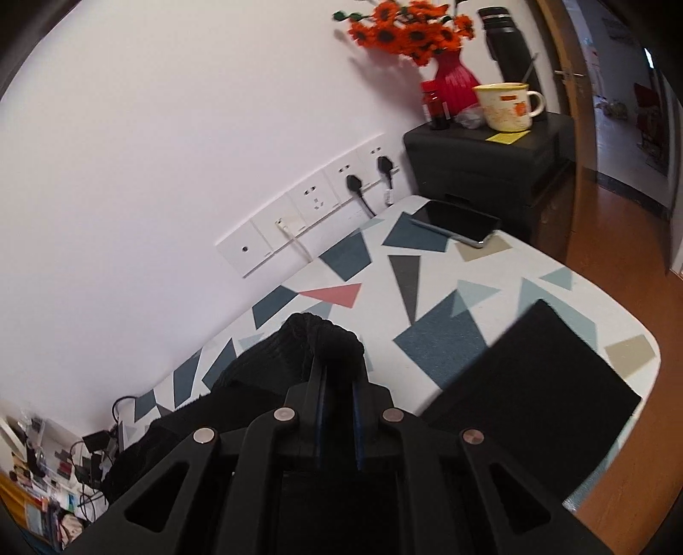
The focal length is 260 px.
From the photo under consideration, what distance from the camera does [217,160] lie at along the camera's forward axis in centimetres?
34.6

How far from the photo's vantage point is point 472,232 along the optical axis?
36.5cm

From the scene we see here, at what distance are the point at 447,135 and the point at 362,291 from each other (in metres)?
0.29

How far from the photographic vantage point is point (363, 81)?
366 mm

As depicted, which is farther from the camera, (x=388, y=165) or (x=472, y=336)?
(x=388, y=165)

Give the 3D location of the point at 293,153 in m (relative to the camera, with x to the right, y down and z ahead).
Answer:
(-0.078, -0.226, 0.393)

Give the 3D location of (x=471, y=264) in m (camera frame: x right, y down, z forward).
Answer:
(0.187, -0.035, 0.342)

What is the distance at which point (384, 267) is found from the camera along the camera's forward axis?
41.3 centimetres

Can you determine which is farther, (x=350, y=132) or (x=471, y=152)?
(x=350, y=132)

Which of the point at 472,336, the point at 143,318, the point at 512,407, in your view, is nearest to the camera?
the point at 512,407

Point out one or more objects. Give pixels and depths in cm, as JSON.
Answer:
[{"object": "patterned counter", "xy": [490, 273], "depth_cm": 31.7}]

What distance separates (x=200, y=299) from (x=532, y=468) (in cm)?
54.9

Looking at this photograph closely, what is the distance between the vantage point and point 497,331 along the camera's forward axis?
26.4 cm

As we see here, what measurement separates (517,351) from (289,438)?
0.26 meters

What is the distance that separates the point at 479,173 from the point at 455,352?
0.27 metres

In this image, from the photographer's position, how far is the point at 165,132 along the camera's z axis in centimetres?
28.2

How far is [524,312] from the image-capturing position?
258 mm

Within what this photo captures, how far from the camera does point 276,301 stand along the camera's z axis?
0.48 meters
